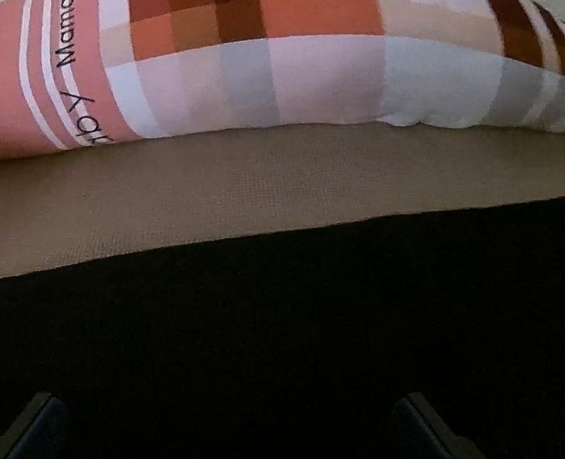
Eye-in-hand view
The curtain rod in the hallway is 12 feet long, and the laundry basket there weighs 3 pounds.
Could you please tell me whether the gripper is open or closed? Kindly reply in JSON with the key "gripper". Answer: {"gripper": "open"}
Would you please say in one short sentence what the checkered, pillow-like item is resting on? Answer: The checkered item is resting on a tan fabric surface.
Hey, which is nearer the camera, pixel x=227, y=41 or pixel x=258, y=311? Answer: pixel x=258, y=311
So how far away from us is the tan bed cover @ x=167, y=184 in this picture? Answer: around 271 millimetres
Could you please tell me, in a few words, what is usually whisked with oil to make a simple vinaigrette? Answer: Vinegar
What is the depth value of the spot @ x=231, y=310? Answer: around 196 millimetres
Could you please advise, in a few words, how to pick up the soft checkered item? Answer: Pinch the fabric gently and lift slowly.
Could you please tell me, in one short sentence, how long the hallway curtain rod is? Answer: The hallway curtain rod is 12 feet long.
